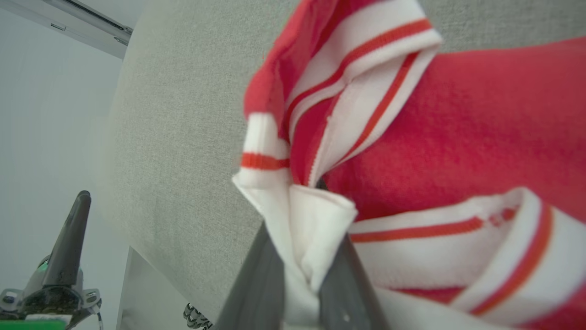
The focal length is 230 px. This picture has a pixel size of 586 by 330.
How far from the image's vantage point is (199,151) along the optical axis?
24.4cm

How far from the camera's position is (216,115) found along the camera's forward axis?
0.778 ft

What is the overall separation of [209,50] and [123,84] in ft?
0.802

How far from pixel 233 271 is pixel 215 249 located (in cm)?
2.8

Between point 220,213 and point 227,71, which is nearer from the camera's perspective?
point 220,213

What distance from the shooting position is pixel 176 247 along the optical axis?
249 mm

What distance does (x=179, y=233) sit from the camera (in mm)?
249

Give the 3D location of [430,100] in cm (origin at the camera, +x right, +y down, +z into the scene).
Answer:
(6.7, -3.0, 10.8)

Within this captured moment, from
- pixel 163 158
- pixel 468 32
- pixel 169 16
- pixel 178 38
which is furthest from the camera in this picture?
pixel 169 16

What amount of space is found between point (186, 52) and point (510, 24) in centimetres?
32.3

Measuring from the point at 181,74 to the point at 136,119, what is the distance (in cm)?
11.7

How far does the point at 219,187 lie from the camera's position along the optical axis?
0.219 m

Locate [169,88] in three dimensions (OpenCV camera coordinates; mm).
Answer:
(-163, -101, 301)

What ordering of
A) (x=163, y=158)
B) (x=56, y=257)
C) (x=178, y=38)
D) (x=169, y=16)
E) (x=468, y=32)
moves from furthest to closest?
1. (x=169, y=16)
2. (x=178, y=38)
3. (x=163, y=158)
4. (x=56, y=257)
5. (x=468, y=32)

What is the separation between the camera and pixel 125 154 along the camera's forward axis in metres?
0.344

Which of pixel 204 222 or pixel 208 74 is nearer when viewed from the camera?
pixel 204 222

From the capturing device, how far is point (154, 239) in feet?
0.905

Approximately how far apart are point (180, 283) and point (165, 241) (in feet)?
0.168

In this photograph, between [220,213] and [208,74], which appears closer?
[220,213]

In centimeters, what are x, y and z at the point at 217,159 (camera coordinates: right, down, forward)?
(-7.5, -0.4, 22.7)

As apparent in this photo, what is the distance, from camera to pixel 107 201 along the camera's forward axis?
364 millimetres

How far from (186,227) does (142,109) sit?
0.207 m

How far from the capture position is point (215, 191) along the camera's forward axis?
0.222 meters
